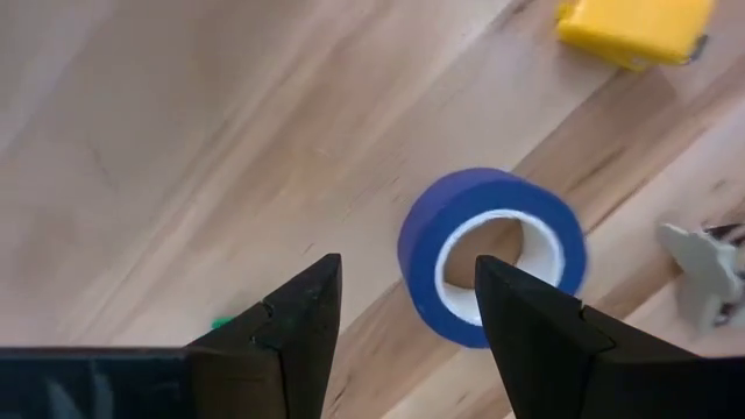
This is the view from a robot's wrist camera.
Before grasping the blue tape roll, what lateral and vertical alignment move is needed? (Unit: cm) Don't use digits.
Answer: right: two centimetres; up: two centimetres
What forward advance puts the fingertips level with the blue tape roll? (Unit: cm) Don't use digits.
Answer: two centimetres
